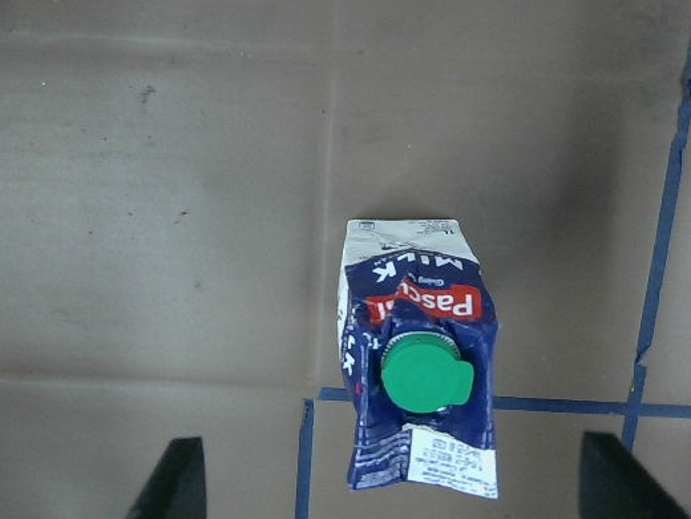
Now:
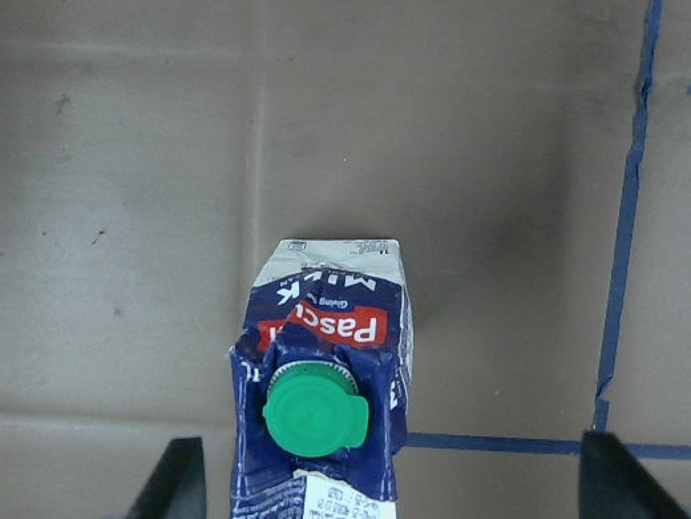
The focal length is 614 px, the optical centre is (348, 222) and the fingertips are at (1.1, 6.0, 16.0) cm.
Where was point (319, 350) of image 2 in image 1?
[429, 323]
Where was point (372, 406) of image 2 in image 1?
[477, 370]
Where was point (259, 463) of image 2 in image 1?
[376, 418]
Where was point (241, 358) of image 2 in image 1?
[363, 329]
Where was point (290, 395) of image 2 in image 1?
[405, 361]
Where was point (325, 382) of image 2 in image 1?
[436, 350]
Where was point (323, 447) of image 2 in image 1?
[432, 405]
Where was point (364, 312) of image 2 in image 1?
[460, 289]
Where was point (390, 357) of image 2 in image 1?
[492, 329]
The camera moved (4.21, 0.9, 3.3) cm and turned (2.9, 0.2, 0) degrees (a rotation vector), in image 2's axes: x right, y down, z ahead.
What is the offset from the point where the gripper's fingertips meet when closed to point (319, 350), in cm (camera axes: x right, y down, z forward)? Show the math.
In image 1: (429, 323)
Lens distortion: small
With the camera's turn undone = (429, 323) rotated by (-2.9, -0.2, 0) degrees = (428, 355)
Parallax in x = 428 − 319 = 109 px
Pixels from centre = 428 − 348 = 80 px
Depth = (focal length × move right − pixels from centre × move ahead) / parallax = (614 × 4.21 − 80 × 3.3) / 109 = (2584.94 − 264) / 109 = 2320.94 / 109 = 21.3 cm
Right of the camera = (x − centre x) × depth / focal length = (319 − 348) × 21.3 / 614 = -1.0 cm
Down from the camera = (y − centre y) × depth / focal length = (350 − 222) × 21.3 / 614 = 4.4 cm
Offset = (right, down, depth) − fingertips = (-1.0, 4.4, 21.3) − (1.1, 6.0, 16.0) = (-2.1, -1.6, 5.3) cm
Between the fingers? no
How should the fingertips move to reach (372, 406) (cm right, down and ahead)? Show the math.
In image 1: (477, 370)
Lens distortion: small
With the camera's turn undone = (477, 370) rotated by (-2.9, -0.2, 0) degrees = (477, 403)
Parallax in x = 477 − 372 = 105 px
Pixels from centre = 477 − 348 = 129 px
Depth = (focal length × move right − pixels from centre × move ahead) / parallax = (614 × 4.21 − 129 × 3.3) / 105 = (2584.94 − 425.7) / 105 = 2159.24 / 105 = 20.6 cm
Right of the camera = (x − centre x) × depth / focal length = (372 − 348) × 20.6 / 614 = 0.8 cm
Down from the camera = (y − centre y) × depth / focal length = (406 − 222) × 20.6 / 614 = 6.2 cm
Offset = (right, down, depth) − fingertips = (0.8, 6.2, 20.6) − (1.1, 6.0, 16.0) = (-0.3, 0.2, 4.6) cm
Between the fingers? no
